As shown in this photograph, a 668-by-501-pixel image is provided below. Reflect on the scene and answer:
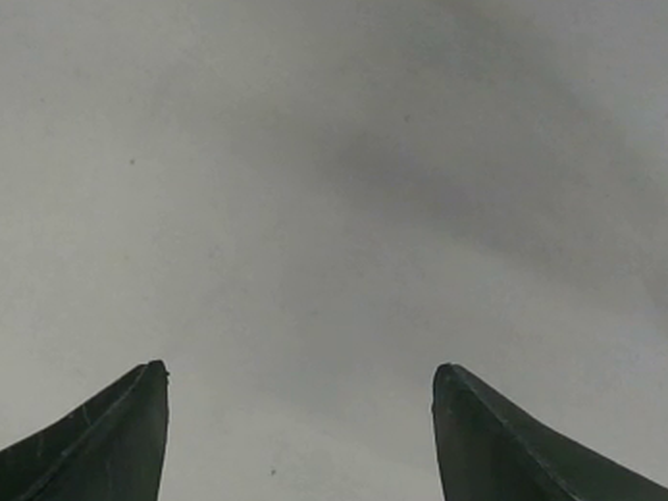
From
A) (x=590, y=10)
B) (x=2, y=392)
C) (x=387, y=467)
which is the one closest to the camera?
(x=590, y=10)

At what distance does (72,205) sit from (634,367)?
183 mm

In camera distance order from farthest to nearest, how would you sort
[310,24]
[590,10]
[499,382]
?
[499,382] > [310,24] > [590,10]

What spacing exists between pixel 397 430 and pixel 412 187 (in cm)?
8.1

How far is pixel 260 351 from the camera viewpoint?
24.9 centimetres

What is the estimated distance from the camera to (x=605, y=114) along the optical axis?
193 mm

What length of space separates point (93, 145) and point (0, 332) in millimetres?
92

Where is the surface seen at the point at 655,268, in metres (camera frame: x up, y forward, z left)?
(-0.005, 0.202, -0.085)

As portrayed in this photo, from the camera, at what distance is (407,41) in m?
0.201

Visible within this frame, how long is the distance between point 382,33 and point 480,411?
0.393 feet

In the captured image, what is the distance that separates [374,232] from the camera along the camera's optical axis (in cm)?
22.3

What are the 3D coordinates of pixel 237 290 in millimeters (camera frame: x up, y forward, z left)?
(-13, 244, 31)

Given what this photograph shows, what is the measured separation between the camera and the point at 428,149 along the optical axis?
20.9 cm

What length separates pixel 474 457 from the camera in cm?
11.4

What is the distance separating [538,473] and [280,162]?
14.9 cm

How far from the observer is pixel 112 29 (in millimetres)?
225

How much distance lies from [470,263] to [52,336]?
15.7cm

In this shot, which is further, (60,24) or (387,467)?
(387,467)

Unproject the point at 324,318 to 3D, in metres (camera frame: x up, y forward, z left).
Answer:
(-0.022, 0.238, 0.003)

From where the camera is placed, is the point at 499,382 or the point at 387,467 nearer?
the point at 499,382

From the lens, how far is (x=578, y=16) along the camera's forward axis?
18.7cm

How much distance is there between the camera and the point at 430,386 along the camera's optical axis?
0.235 metres

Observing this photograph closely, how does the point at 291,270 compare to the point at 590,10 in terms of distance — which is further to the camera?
the point at 291,270
